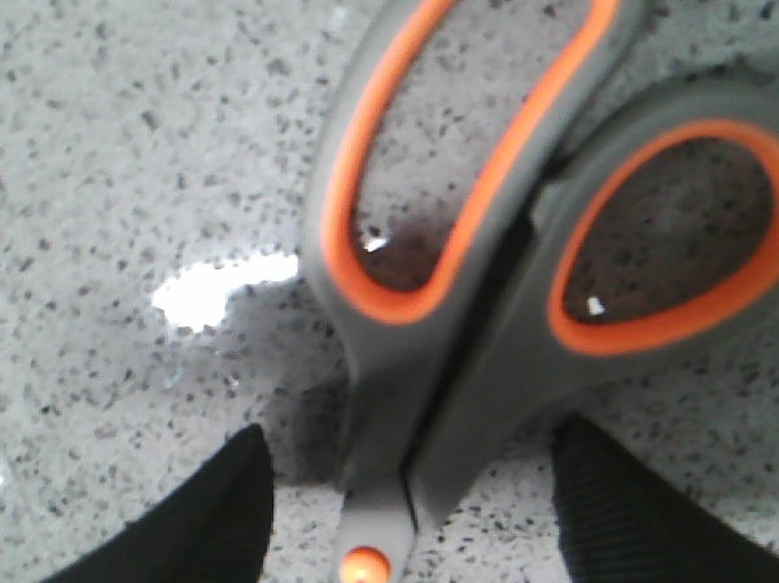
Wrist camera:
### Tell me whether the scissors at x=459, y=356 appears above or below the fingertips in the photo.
above

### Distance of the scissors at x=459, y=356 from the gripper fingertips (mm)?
~24 millimeters

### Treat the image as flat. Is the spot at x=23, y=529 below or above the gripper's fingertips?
below

